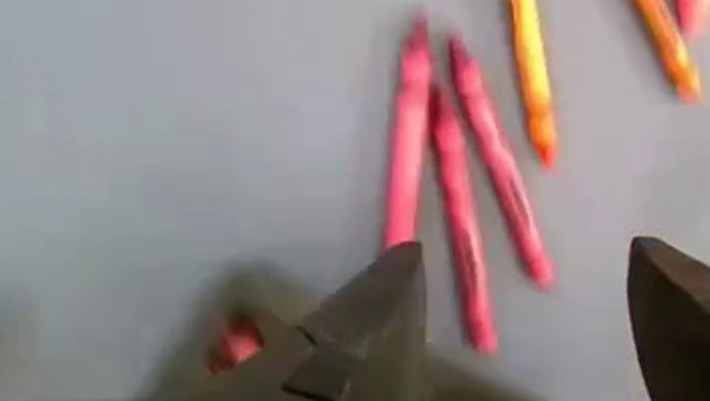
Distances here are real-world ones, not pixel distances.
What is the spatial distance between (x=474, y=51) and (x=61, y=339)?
0.14m

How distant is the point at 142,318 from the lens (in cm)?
19.2

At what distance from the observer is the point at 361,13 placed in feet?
0.60

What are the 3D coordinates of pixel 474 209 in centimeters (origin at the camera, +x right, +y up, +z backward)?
(3.9, -0.3, -21.0)

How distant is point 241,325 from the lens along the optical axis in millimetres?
199

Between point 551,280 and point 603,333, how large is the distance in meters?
0.04

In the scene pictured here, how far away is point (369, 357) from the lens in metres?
0.07

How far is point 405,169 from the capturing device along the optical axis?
19.3 centimetres

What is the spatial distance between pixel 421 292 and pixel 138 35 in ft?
0.37

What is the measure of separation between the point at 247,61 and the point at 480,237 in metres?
0.09

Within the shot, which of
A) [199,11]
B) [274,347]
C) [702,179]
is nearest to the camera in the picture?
[274,347]

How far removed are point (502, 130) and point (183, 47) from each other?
9.6 centimetres

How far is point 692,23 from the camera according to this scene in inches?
8.21

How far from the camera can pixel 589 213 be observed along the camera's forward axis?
224 millimetres

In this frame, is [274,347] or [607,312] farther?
[607,312]

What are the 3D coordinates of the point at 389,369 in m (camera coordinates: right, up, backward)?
(0.004, -0.020, -0.079)

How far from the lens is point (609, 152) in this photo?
22.0 centimetres

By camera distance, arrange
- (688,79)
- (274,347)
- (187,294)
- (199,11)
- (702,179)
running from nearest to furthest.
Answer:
(274,347) < (199,11) < (187,294) < (688,79) < (702,179)

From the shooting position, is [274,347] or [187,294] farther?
[187,294]

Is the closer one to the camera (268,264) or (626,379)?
(268,264)

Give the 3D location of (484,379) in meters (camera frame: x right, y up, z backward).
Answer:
(0.046, -0.063, -0.231)

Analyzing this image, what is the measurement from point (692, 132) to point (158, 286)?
0.613ft

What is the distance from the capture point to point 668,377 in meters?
0.09
